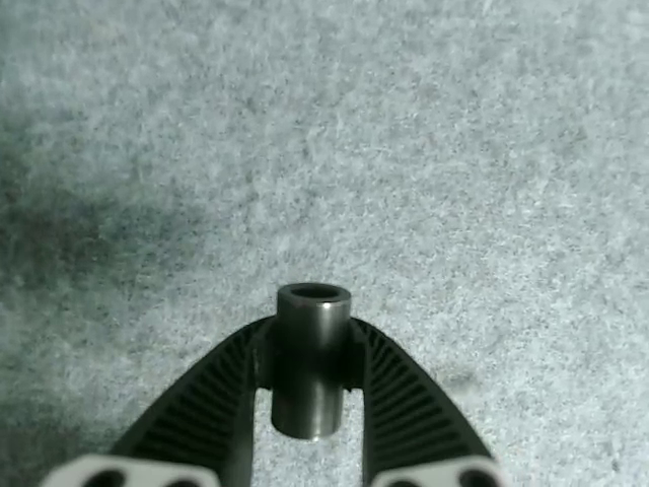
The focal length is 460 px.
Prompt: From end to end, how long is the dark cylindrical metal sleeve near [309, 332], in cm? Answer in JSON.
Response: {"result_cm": 4.0}

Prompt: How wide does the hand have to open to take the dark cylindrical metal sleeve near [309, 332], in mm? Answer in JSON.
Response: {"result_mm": 18}

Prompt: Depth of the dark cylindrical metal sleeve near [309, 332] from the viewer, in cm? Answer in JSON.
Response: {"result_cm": 11.3}

